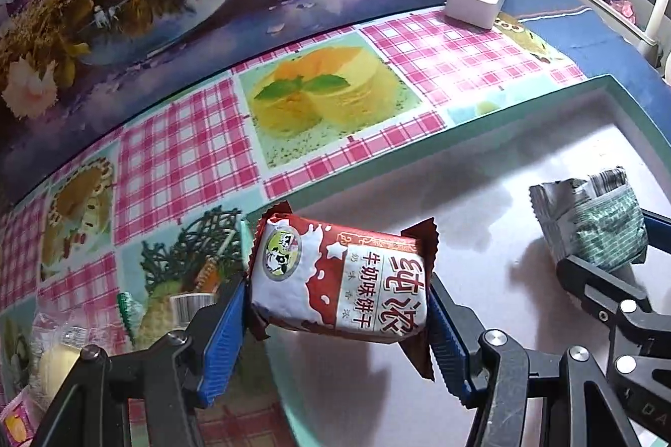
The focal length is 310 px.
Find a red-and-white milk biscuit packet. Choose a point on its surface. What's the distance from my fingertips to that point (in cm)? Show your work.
Where the fingertips would meet: at (331, 279), depth ≈ 13.1 cm
Red-and-white milk biscuit packet: at (321, 278), depth ≈ 10.4 cm
Forward = object depth - fingertip depth = 10.4 - 13.1 = -2.7 cm
Right of the fingertips ≈ -0.4 cm
Down from the fingertips ≈ -0.7 cm
Straight-line distance = √(forward² + right² + down²) = √((-2.7)² + (-0.4)² + (-0.7)²) = 2.8 cm
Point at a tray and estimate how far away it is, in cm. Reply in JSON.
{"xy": [382, 434], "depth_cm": 11.1}
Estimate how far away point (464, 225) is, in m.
0.154
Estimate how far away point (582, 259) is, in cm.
10.9
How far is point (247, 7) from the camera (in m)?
0.223
